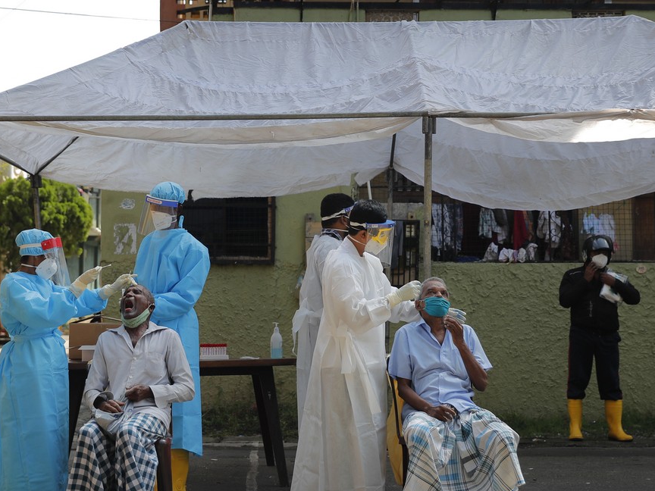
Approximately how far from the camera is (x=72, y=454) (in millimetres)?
8012

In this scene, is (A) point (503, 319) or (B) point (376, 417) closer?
(B) point (376, 417)

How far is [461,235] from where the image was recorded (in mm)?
10429

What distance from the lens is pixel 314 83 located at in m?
6.72

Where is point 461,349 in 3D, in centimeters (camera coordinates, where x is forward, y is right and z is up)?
(564, 76, -59)

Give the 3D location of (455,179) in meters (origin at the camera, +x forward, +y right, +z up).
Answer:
(8.26, 1.06, 0.55)

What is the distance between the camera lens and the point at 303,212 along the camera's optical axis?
407 inches

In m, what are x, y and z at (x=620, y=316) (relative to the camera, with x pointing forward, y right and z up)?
(9.93, 2.90, -0.70)

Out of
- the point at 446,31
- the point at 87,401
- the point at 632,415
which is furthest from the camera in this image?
the point at 632,415

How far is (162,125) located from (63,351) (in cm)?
164

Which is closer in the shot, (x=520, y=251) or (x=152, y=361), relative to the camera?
(x=152, y=361)

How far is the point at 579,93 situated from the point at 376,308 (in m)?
2.16

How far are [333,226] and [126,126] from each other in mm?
1562

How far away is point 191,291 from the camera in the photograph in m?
6.33

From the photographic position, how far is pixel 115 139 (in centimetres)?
829

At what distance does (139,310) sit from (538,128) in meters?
2.83

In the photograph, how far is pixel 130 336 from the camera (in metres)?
5.70

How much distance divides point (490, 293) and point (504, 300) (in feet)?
0.50

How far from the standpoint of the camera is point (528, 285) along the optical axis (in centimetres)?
997

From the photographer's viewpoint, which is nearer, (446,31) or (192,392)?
(192,392)

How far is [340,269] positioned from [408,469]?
1172 millimetres

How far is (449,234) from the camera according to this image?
34.0 ft

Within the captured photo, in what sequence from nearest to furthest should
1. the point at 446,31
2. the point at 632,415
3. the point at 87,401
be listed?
the point at 87,401, the point at 446,31, the point at 632,415
